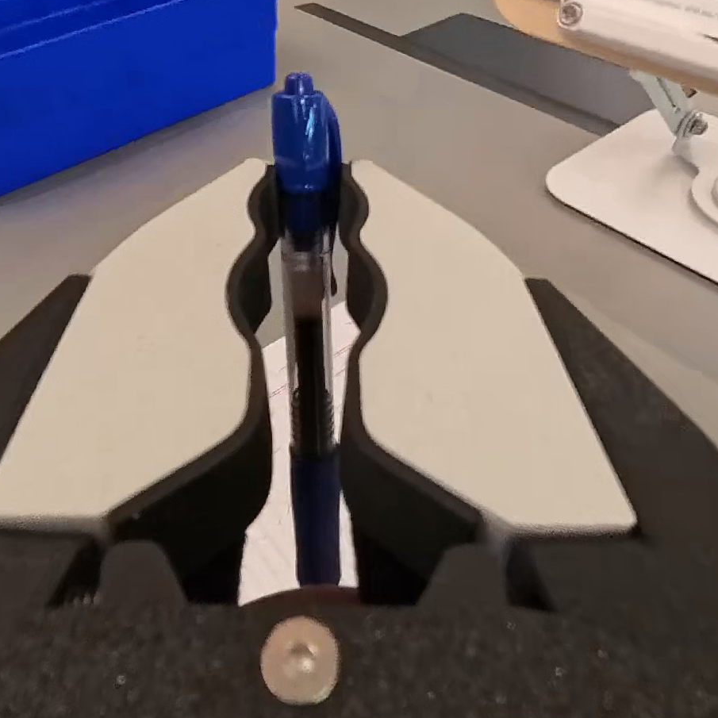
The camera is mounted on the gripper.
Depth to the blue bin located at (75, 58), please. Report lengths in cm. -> 38.9
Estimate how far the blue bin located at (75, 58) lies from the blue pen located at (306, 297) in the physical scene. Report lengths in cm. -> 37.5
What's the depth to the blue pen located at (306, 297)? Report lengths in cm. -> 13.0
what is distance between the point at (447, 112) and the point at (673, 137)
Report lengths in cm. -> 16.3
